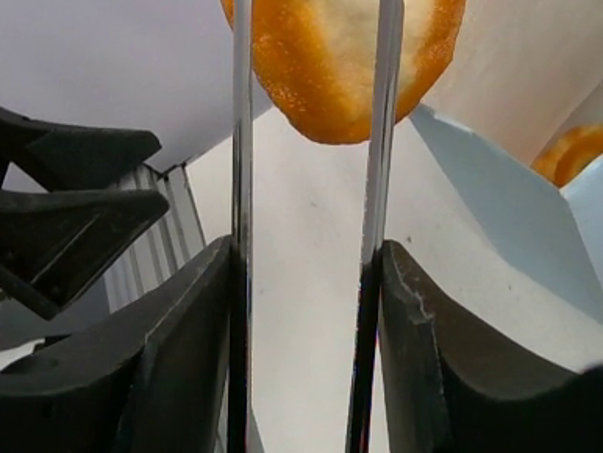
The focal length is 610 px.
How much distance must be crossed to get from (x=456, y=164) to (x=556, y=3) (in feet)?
0.478

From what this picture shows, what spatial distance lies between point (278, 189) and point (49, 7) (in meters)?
0.294

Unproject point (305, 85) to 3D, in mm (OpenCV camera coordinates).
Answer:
(1, -40, 173)

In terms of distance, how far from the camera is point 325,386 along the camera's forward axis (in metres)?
0.566

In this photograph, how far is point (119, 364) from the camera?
75 mm

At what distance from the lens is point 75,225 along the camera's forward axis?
12.52 inches

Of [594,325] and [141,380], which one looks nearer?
[141,380]

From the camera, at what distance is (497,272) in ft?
1.717

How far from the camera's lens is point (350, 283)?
1.945ft

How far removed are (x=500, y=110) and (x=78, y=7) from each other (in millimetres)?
427

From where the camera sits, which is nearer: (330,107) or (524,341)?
(330,107)

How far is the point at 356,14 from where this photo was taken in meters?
0.155

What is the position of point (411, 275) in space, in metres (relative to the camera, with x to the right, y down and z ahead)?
(0.021, 0.009, 0.117)

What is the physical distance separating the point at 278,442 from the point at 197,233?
267 millimetres

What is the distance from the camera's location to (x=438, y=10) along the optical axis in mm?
158

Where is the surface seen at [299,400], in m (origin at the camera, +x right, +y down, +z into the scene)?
(-0.001, 0.159, 0.574)

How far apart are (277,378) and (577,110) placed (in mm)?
362

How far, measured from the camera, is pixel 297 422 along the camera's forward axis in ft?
1.861

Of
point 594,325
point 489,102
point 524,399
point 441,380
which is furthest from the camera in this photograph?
point 594,325

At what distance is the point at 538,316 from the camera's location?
0.493 m

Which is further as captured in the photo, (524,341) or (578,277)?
(524,341)

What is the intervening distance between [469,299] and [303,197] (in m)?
0.217

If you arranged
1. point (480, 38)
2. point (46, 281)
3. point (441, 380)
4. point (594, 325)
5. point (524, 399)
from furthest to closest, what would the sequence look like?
point (594, 325) → point (480, 38) → point (46, 281) → point (441, 380) → point (524, 399)
